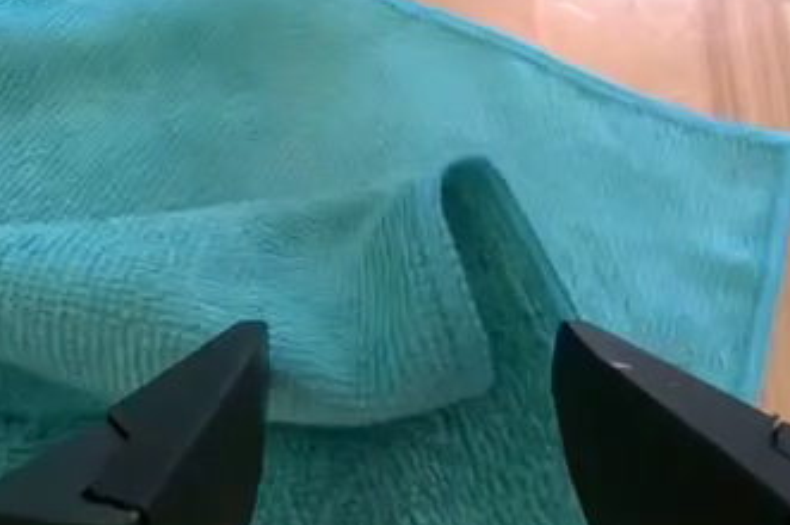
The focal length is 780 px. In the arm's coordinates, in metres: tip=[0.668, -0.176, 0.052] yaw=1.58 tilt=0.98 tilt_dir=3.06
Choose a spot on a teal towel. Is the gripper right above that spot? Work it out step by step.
Teal towel: pixel (3, 130)
Going straight down, the gripper lands at: (395, 407)
Error right in the picture ≈ -0.081 m
Error up in the picture ≈ 0.069 m
Picture right, in the arm's axes = (cos(yaw), sin(yaw)) = (cos(1.58), sin(1.58)) = (-0.009, 1.000)
Picture up, in the arm's axes = (-sin(yaw), cos(yaw)) = (-1.000, -0.009)
Move = error right × picture right + error up × picture up = -0.081 × (-0.009, 1.000) + 0.069 × (-1.000, -0.009) = (-0.068, -0.082) m
Target = tip + move = (0.668, -0.176) + (-0.068, -0.082) = (0.600, -0.258) m
Distance to move = √((-0.068)² + (-0.082)²) = 0.107 m
Lined up (within 0.02 m)? 0.107 ≥ 0.02, so no
